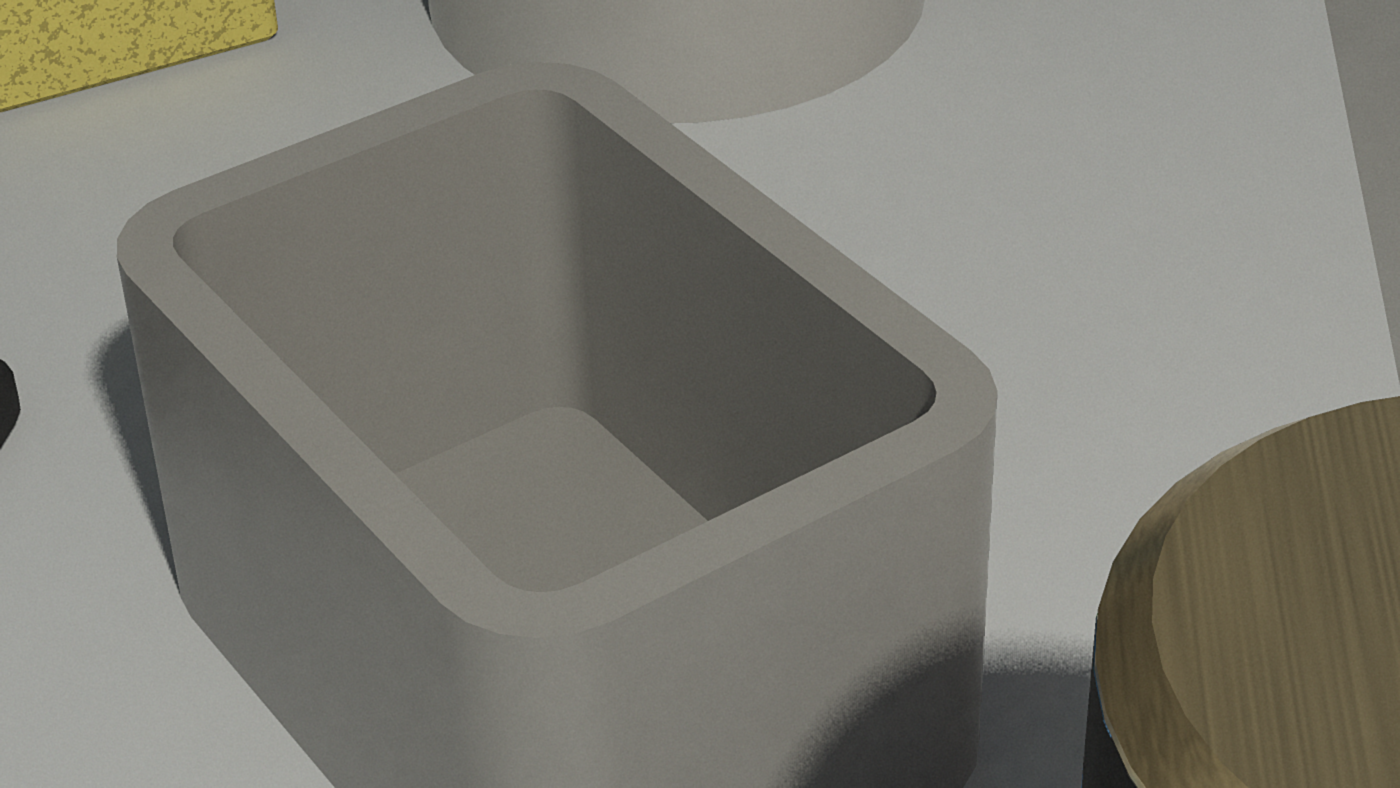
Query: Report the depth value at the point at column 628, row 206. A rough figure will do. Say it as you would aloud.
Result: thirty-nine centimetres
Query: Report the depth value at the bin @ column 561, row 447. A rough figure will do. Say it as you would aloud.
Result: forty-two centimetres
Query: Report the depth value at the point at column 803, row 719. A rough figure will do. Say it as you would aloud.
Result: thirty-four centimetres
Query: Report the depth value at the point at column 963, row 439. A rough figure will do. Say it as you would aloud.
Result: thirty-three centimetres
